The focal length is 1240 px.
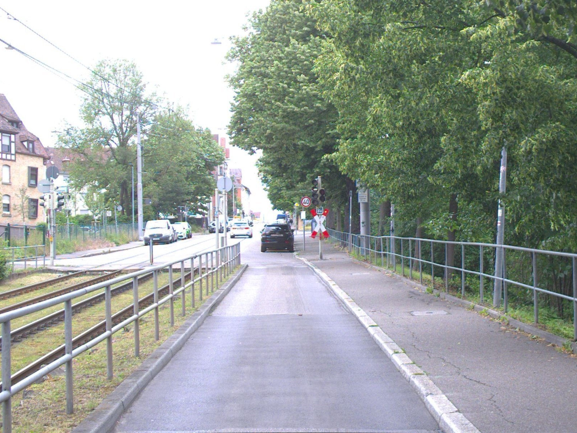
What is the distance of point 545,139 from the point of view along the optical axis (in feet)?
42.1

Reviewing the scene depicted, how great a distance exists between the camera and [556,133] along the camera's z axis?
1165cm

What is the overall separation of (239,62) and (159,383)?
2078 inches

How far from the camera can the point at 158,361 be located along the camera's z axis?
12593 mm

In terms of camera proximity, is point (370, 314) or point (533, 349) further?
point (370, 314)

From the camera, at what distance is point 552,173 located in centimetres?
1218

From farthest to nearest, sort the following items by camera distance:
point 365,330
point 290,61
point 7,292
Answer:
point 290,61, point 7,292, point 365,330

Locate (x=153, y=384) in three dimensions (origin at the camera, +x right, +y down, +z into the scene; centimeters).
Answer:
(-119, 146, 1088)

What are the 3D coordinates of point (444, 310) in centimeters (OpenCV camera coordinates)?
(243, 145, 1922)

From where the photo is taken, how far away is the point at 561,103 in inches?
469

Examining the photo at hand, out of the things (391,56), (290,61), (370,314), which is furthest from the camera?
(290,61)

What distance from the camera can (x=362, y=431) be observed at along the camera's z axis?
29.4ft

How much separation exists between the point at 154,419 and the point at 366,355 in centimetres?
481

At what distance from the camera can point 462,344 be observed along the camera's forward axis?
13915 mm

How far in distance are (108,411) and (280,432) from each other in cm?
137

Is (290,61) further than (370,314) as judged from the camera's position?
Yes

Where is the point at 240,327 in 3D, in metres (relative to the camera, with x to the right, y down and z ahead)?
(-0.70, 1.60, 18.04)

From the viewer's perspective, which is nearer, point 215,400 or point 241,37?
point 215,400

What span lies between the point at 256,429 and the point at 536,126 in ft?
16.4

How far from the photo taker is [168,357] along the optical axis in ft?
42.7

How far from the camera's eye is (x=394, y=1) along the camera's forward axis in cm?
1374

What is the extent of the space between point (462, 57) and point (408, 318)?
5.26 m

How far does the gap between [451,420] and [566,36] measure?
327cm
